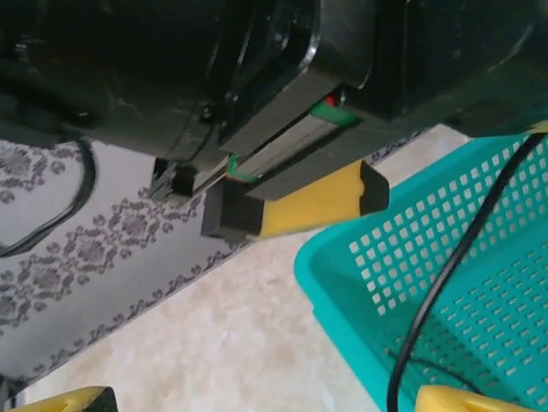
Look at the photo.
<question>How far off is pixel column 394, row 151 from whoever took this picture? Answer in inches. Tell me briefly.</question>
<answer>In this image, the depth of pixel column 394, row 151 is roughly 25.3in.</answer>
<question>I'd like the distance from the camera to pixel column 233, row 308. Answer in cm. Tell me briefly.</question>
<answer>Along the camera's viewing axis, pixel column 233, row 308 is 47.6cm out.</answer>
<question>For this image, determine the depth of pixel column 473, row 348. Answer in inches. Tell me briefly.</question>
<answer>Pixel column 473, row 348 appears at a camera distance of 13.7in.</answer>
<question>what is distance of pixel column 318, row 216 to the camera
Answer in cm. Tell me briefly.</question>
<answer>Along the camera's viewing axis, pixel column 318, row 216 is 17.8cm out.</answer>
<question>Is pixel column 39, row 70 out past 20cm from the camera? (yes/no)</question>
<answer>No.</answer>
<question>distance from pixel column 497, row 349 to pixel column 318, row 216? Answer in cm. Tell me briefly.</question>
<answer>Pixel column 497, row 349 and pixel column 318, row 216 are 24.5cm apart.</answer>
